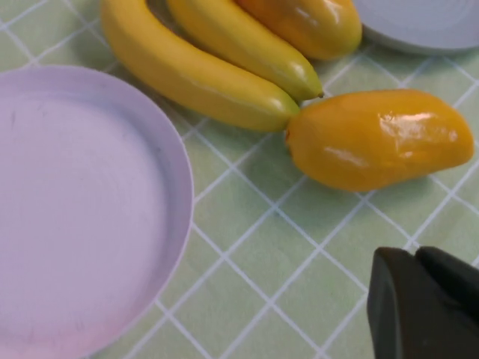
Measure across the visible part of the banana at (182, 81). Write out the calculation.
Physical size ≈ 4.0 cm
Edges: (171, 100), (203, 51)
Size in the image = √((203 - 171)² + (100 - 51)²) = 59 px
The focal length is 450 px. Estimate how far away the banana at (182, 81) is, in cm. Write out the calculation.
Distance = focal length × physical size / size in the image = 450 × 4.0 / 59 = 30.5 cm
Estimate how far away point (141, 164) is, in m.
0.311
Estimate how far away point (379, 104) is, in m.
0.286
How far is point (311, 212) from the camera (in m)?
0.312
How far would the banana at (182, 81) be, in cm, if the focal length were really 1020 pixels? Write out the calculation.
Distance = focal length × physical size / size in the image = 1020 × 4.0 / 59 = 69.2 cm
